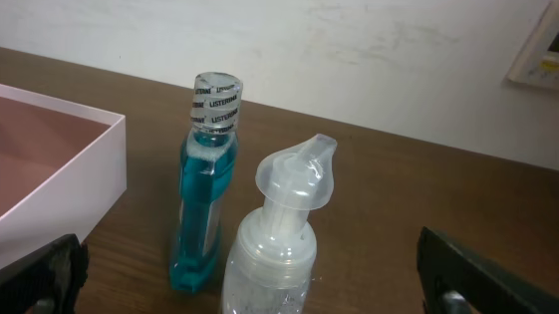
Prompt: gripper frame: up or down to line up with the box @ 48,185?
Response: Down.

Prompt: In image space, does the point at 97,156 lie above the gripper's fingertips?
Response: Yep.

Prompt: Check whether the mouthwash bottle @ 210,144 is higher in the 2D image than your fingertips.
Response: Yep.

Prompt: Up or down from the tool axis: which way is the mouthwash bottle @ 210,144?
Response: Down.

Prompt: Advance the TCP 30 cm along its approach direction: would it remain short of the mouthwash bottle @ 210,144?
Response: Nope.

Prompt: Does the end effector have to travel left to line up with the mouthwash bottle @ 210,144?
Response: Yep.

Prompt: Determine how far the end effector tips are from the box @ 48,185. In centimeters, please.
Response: 18.0 cm.

